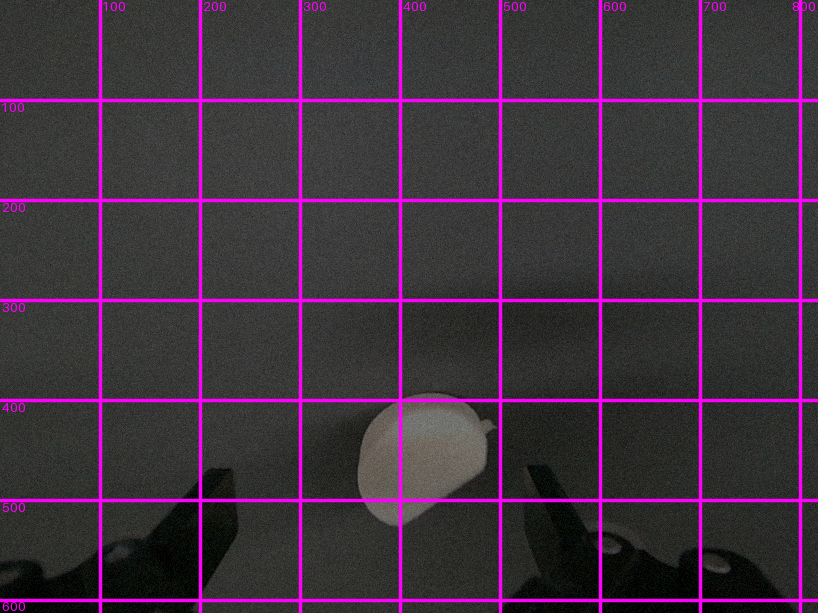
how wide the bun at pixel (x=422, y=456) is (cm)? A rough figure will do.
7
